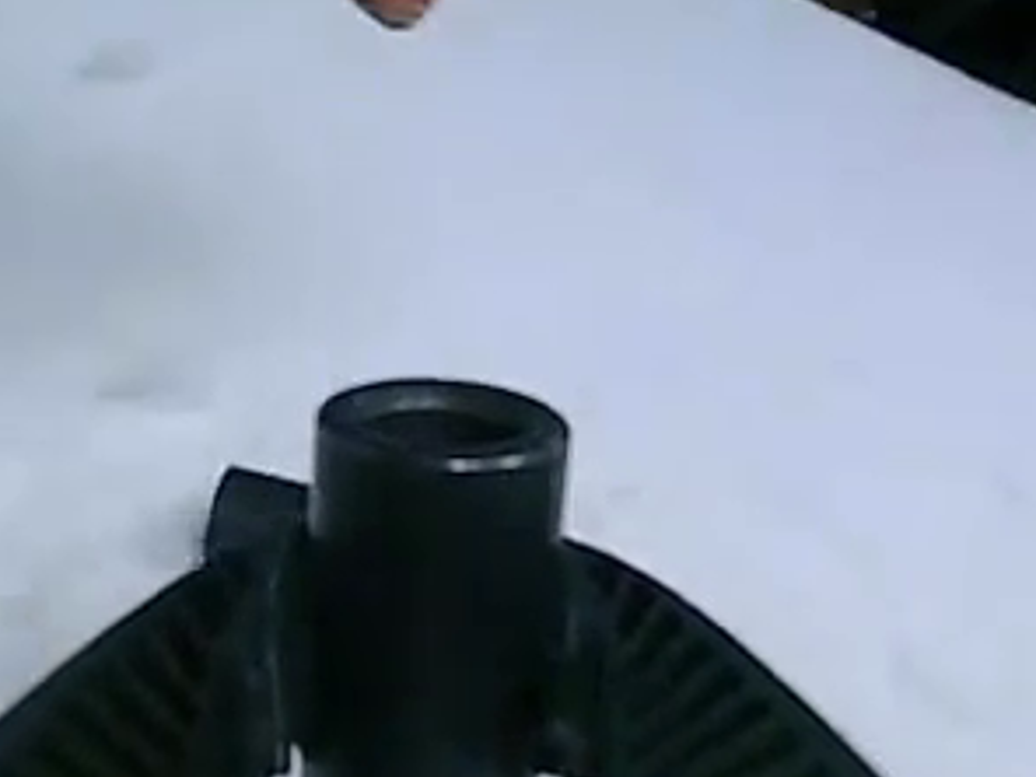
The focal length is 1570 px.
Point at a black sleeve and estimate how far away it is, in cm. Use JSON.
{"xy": [435, 628], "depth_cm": 12.1}
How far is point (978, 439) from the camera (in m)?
0.327
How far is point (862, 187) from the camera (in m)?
0.405
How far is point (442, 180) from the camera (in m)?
0.373
